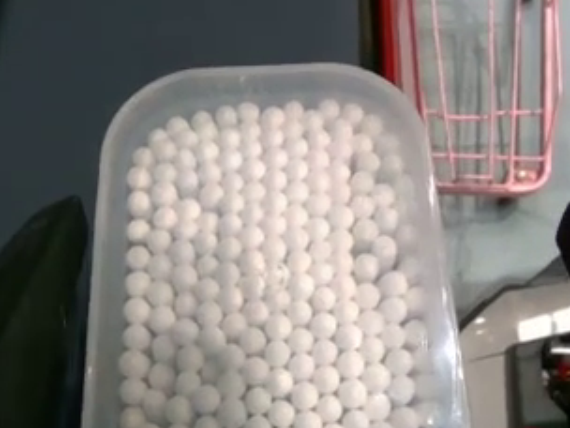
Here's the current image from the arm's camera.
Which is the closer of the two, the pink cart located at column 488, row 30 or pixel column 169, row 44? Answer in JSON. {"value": "pixel column 169, row 44"}
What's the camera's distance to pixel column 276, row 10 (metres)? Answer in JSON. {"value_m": 0.227}
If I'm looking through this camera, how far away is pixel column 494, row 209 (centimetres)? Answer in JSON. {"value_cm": 116.5}
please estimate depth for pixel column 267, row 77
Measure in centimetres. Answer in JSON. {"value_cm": 12.2}
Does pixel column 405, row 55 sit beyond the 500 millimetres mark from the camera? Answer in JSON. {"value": false}
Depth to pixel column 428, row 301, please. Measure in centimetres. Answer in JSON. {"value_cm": 10.8}
